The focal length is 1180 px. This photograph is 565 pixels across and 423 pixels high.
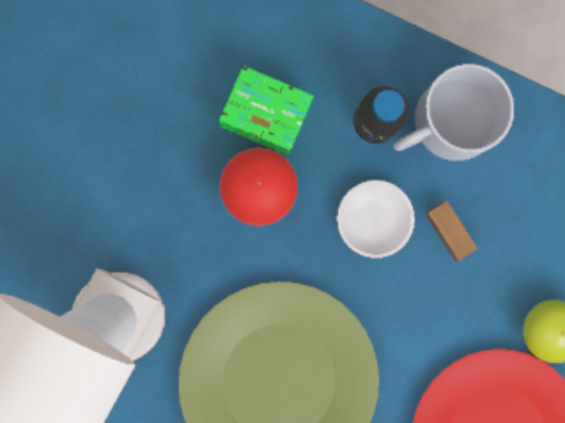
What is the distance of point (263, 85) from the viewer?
1.208 metres

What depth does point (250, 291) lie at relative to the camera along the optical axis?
123.5 centimetres

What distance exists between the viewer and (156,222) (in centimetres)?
125.3

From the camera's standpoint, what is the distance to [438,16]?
6.267 feet

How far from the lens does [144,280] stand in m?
1.220

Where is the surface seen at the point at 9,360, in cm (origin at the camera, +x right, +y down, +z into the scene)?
(-11.6, 6.3, 52.0)

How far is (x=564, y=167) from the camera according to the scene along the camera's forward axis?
1.268 meters

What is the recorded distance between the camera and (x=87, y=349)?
0.523 m

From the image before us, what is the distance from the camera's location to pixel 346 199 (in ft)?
4.060

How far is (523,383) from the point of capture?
49.03 inches
